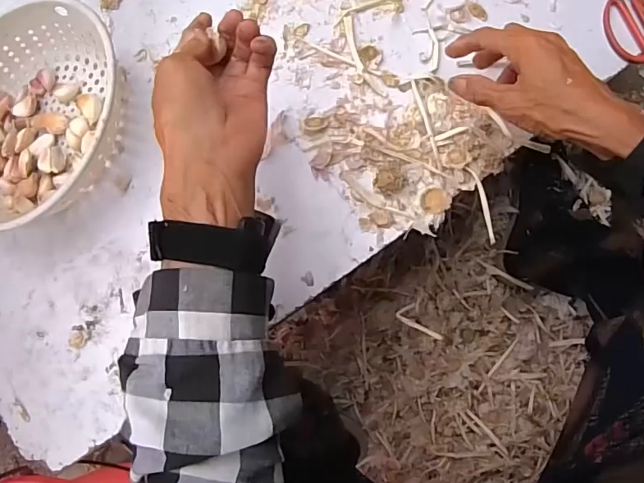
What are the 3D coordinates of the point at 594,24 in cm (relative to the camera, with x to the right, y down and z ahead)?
(27.4, -22.0, 42.5)

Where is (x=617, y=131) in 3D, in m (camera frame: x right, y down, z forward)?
(0.179, -0.066, 0.265)

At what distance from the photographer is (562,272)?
519 mm

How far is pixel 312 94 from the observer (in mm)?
424

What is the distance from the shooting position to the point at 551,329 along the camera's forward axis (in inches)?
25.48

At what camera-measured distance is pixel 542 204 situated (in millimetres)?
635

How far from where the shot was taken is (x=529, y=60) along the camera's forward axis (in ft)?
0.990

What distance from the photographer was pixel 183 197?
25.7cm

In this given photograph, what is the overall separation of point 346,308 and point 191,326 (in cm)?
44.3

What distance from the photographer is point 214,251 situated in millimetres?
254

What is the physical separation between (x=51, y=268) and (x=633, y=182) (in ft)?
1.513

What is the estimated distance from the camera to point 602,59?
0.416 meters

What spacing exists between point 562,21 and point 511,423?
20.52 inches

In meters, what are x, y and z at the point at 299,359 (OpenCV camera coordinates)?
(-0.033, 0.163, 0.692)

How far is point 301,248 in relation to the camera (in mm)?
405

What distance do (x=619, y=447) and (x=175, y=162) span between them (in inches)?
14.73
